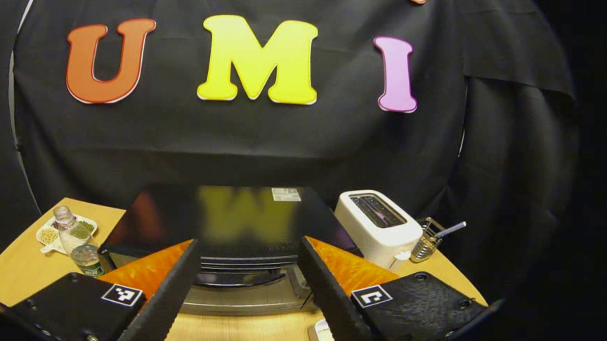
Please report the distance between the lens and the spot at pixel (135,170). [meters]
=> 0.51 m.
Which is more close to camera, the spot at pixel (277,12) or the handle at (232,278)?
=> The handle at (232,278).
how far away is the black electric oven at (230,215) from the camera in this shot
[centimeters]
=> 29 cm.
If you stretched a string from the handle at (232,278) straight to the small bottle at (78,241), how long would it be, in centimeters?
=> 23 cm.
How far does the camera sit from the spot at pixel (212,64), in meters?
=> 0.50 m.
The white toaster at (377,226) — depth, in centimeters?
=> 37 cm.
